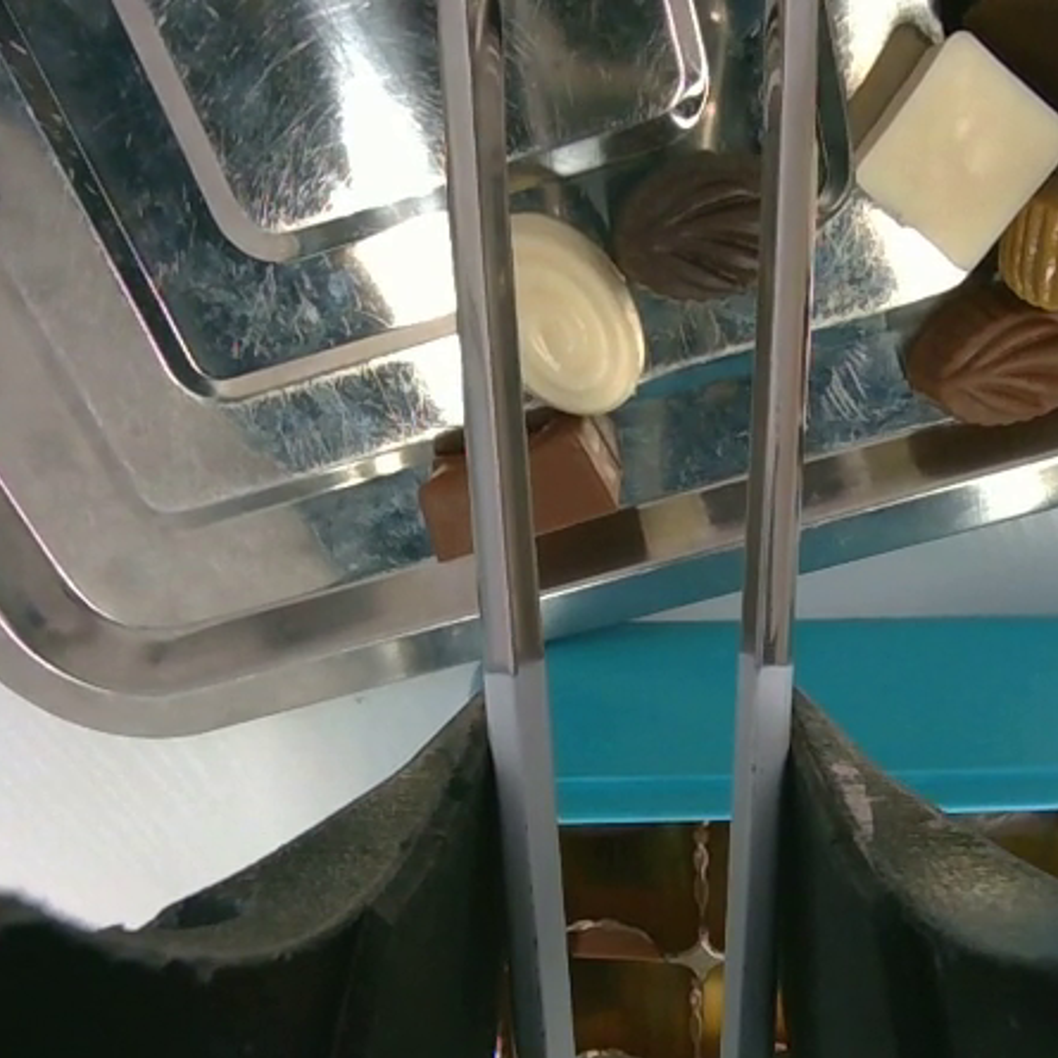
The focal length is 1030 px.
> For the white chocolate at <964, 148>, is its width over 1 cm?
Yes
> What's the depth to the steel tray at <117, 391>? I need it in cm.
The steel tray at <117, 391> sits about 19.6 cm away.
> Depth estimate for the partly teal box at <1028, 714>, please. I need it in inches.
Roughly 7.8 in from the viewpoint.
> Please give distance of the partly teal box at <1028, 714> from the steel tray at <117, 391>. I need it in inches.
Around 7.3 in, point to point.
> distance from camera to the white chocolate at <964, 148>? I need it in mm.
Around 164 mm.
